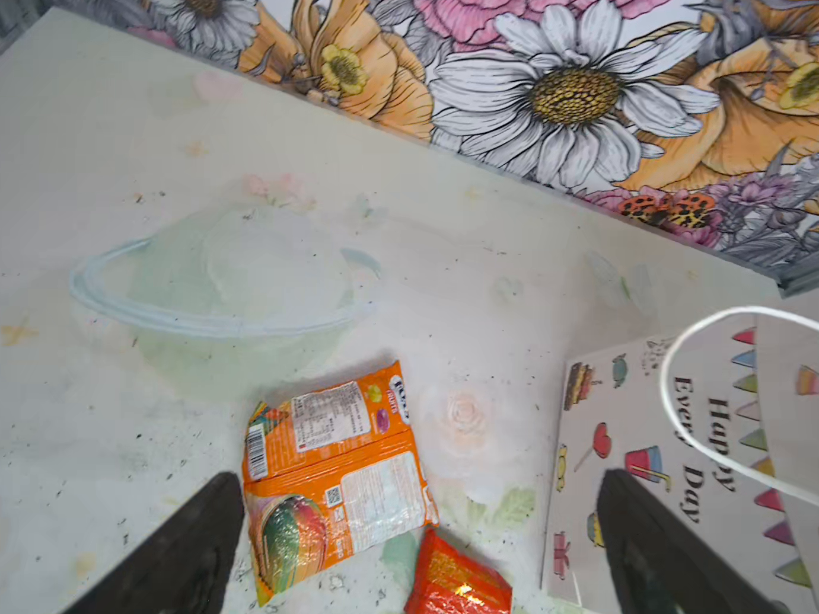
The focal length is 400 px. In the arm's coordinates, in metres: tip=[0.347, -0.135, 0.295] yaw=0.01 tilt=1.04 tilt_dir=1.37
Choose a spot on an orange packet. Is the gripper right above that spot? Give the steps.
Orange packet: at (337, 493)
Spot straight below the gripper: (308, 516)
Gap right in the image ≈ 0.019 m
Gap up in the image ≈ 0.014 m
Image right, in the arm's axes = (cos(yaw), sin(yaw)) = (cos(0.01), sin(0.01)) = (1.000, 0.010)
Image up, in the arm's axes = (-sin(yaw), cos(yaw)) = (-0.010, 1.000)
Move = gap right × image right + gap up × image up = 0.019 × (1.000, 0.010) + 0.014 × (-0.010, 1.000) = (0.019, 0.014) m
New position = tip + move = (0.347, -0.135) + (0.019, 0.014) = (0.366, -0.121) m
Distance to move = √(0.019² + 0.014²) = 0.024 m
Lined up (within 0.02 m)? 0.024 ≥ 0.02, so no
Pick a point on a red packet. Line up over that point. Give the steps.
Red packet: at (459, 604)
Spot straight below the gripper: (308, 516)
Gap right in the image ≈ 0.122 m
Gap up in the image ≈ -0.056 m
Image right, in the arm's axes = (cos(yaw), sin(yaw)) = (cos(0.01), sin(0.01)) = (1.000, 0.010)
Image up, in the arm's axes = (-sin(yaw), cos(yaw)) = (-0.010, 1.000)
Move = gap right × image right + gap up × image up = 0.122 × (1.000, 0.010) + (-0.056) × (-0.010, 1.000) = (0.123, -0.055) m
New position = tip + move = (0.347, -0.135) + (0.123, -0.055) = (0.470, -0.190) m
Distance to move = √(0.123² + (-0.055)²) = 0.135 m
Lined up before moving (within 0.02 m)? 0.135 ≥ 0.02, so no
